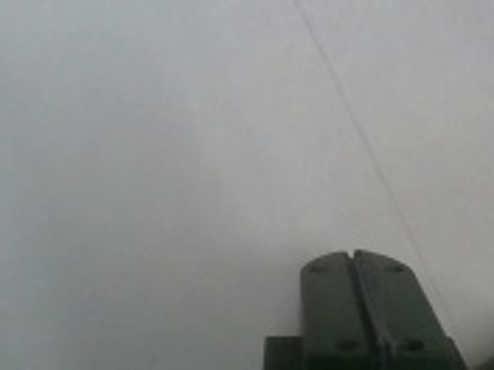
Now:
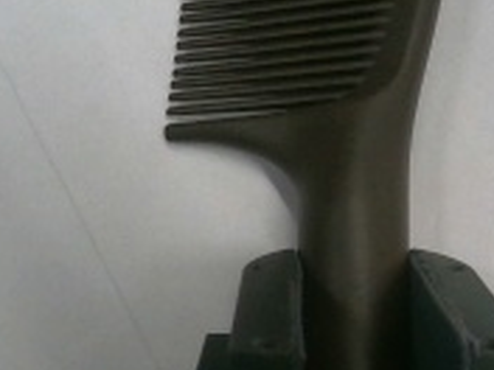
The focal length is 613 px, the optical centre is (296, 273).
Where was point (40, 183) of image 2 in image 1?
hidden
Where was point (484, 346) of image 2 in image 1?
on the gripper
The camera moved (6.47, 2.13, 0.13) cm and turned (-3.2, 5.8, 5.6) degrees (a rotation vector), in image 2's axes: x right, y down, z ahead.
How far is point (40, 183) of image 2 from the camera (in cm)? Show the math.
Match in image 1: hidden, so can't triangulate
Depth: about 11.6 cm
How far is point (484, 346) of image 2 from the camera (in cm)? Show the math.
Match in image 1: it moves with the camera, so can't triangulate
Depth: about 7.1 cm
